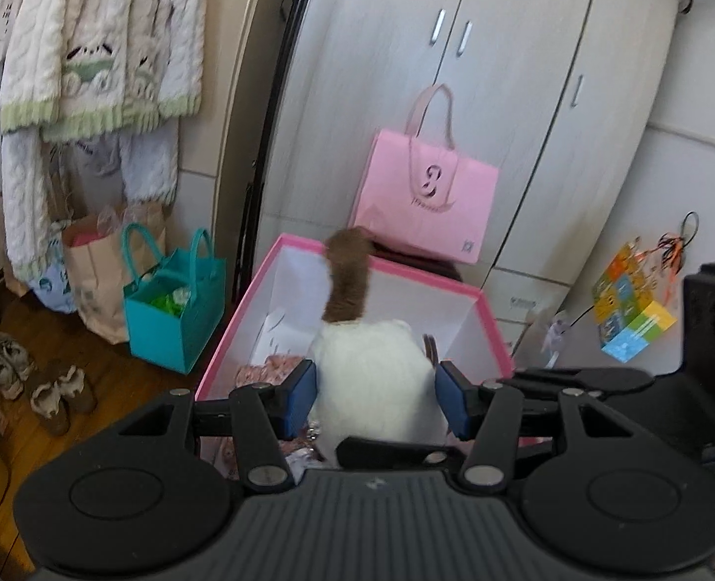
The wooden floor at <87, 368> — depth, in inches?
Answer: 36.6 inches
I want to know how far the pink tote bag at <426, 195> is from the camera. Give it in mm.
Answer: 839 millimeters
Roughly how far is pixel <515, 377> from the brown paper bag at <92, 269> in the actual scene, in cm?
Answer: 95.1 centimeters
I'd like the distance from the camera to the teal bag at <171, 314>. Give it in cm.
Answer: 83.5 centimeters
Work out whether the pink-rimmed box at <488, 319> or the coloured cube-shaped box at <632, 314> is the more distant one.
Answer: The coloured cube-shaped box
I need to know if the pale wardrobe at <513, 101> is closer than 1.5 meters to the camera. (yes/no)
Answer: Yes
